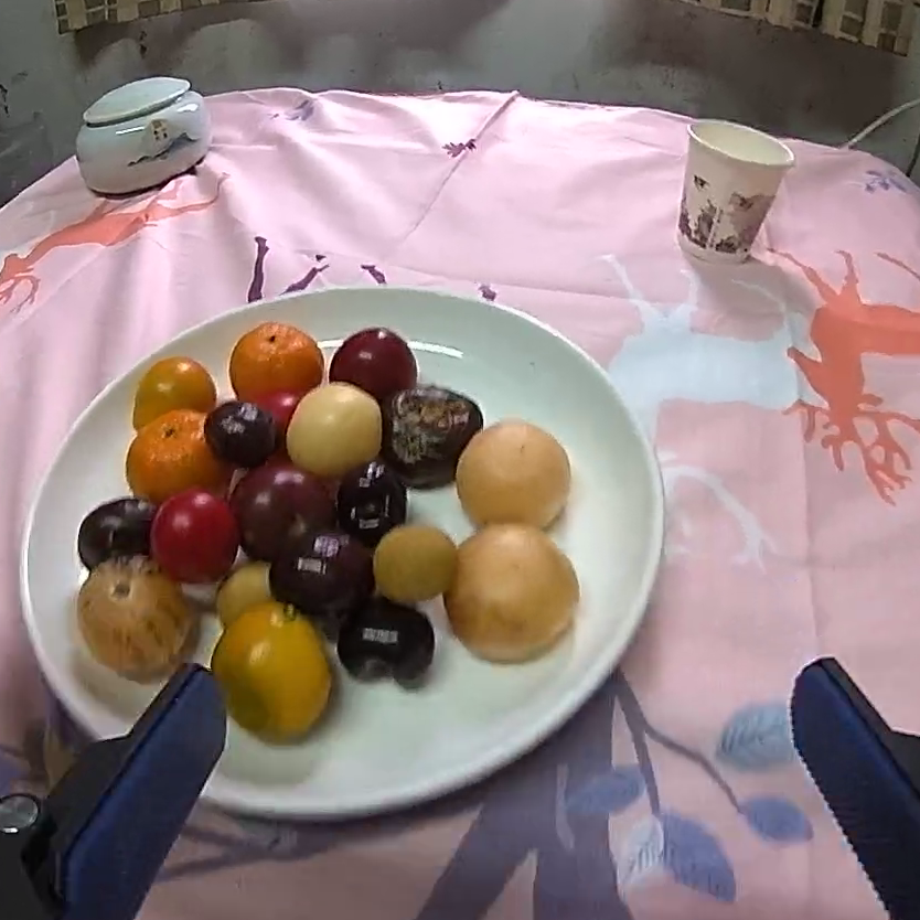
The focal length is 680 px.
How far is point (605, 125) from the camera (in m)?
0.579
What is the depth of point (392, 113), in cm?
59.4
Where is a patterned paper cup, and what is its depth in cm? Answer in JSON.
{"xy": [739, 164], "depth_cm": 36.5}
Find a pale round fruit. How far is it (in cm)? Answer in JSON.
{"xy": [512, 598], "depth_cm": 21.3}
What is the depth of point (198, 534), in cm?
20.7
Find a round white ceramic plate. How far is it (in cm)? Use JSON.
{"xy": [389, 747], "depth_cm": 20.3}
